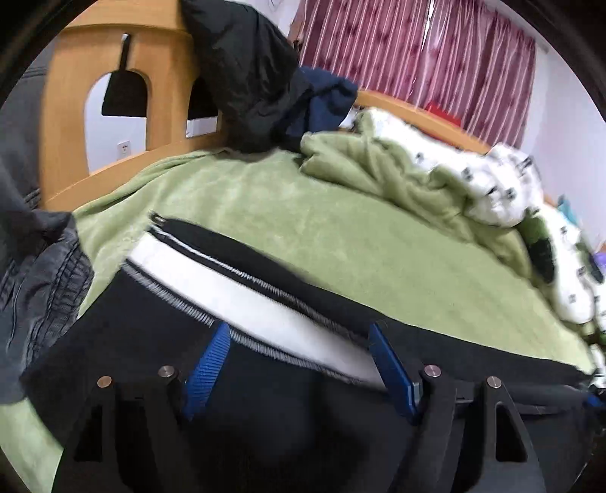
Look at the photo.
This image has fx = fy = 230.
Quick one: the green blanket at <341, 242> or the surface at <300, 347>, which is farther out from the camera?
green blanket at <341, 242>

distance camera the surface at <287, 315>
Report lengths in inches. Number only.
8

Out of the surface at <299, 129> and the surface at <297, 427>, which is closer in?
surface at <297, 427>

